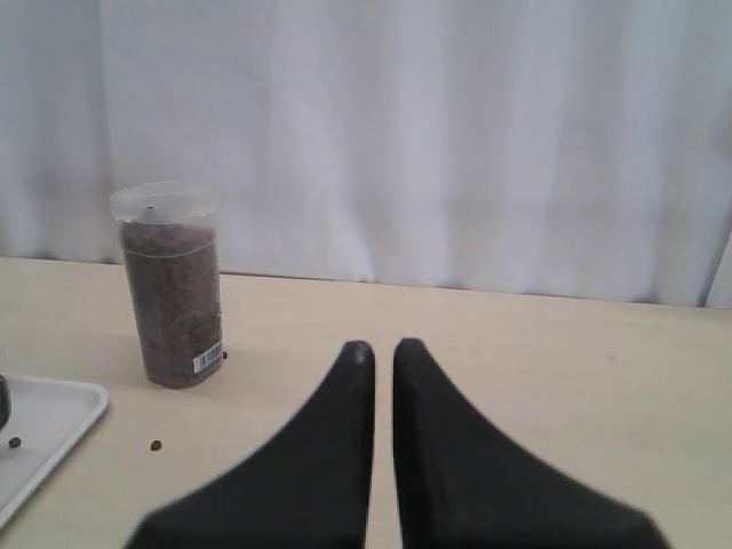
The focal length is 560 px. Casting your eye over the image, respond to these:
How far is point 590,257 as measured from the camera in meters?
0.673

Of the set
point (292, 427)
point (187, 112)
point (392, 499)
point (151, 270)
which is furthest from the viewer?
point (187, 112)

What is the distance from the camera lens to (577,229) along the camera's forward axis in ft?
2.168

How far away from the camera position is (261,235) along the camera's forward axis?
714 mm

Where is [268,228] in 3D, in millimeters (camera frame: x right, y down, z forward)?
(-121, -32, 709)

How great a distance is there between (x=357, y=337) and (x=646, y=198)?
359 millimetres

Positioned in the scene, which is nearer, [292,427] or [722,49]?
[292,427]

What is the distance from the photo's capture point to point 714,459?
435mm

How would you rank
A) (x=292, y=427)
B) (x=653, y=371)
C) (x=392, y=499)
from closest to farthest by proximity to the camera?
(x=292, y=427) → (x=392, y=499) → (x=653, y=371)

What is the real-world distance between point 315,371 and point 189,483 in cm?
16.3

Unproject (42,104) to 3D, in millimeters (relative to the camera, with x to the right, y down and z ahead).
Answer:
(-384, -178, 679)

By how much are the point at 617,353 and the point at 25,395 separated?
1.813 ft

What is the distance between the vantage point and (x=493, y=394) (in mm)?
507

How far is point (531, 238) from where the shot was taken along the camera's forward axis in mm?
672

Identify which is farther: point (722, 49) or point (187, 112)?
point (187, 112)

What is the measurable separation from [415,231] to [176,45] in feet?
1.129

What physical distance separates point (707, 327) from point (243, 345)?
0.508 meters

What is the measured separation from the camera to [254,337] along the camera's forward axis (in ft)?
1.938

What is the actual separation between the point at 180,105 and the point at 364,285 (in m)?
0.307

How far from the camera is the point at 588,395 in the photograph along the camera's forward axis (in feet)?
1.668

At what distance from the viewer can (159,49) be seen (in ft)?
2.087

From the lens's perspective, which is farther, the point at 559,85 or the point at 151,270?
the point at 559,85

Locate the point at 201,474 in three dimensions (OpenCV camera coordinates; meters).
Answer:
(-0.117, 0.158, 0.408)
